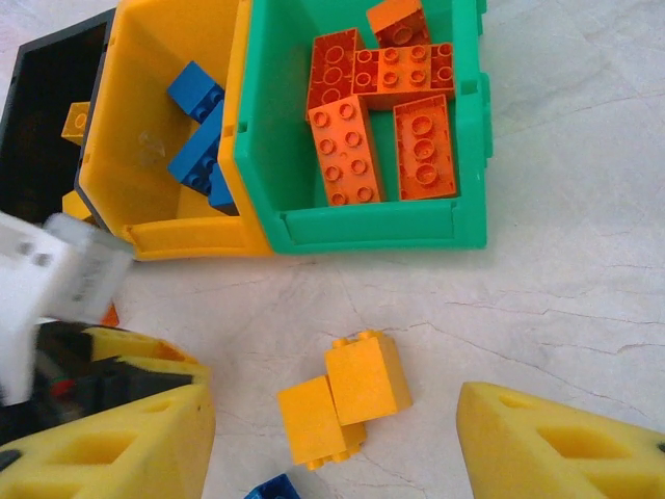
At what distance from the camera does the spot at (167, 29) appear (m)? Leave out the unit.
0.302

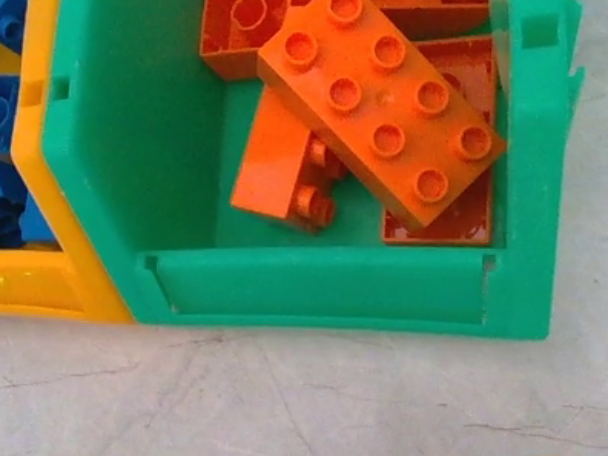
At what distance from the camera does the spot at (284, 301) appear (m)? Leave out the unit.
0.165

